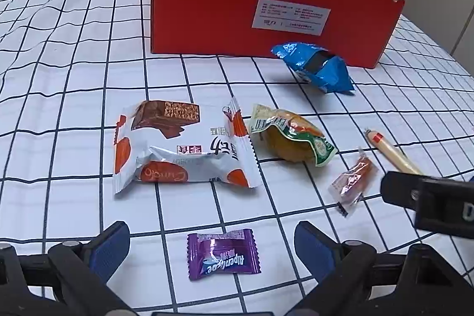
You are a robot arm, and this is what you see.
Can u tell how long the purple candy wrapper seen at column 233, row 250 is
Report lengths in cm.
4.0 centimeters
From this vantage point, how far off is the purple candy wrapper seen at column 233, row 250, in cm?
17.2 centimeters
